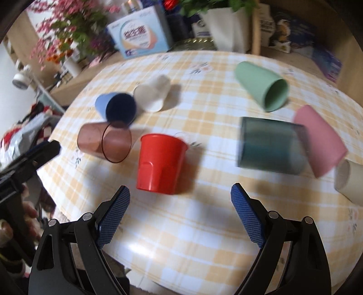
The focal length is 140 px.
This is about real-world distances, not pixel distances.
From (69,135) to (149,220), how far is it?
0.363 m

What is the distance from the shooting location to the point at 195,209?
17.0 centimetres

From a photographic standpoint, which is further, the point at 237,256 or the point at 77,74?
the point at 77,74

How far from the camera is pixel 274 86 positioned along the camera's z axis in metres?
0.204

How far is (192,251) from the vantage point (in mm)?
144

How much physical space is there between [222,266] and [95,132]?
10.29 inches

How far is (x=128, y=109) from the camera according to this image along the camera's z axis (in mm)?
264

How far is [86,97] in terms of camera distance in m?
0.416

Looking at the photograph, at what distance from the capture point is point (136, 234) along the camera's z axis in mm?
167

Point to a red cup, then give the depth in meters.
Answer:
[159,163], 0.154 meters

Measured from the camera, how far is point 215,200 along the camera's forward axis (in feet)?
0.558

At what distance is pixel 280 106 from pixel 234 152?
150mm

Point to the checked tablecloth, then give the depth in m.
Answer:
(204,226), 0.157 m

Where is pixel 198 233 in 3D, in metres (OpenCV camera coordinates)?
(0.024, 0.105, 0.154)

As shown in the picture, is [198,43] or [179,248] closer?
[179,248]

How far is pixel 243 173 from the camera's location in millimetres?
178

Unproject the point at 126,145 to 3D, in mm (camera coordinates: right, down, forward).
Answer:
(-93, -9, 237)

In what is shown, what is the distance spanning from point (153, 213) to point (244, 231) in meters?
0.124

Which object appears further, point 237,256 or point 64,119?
point 64,119
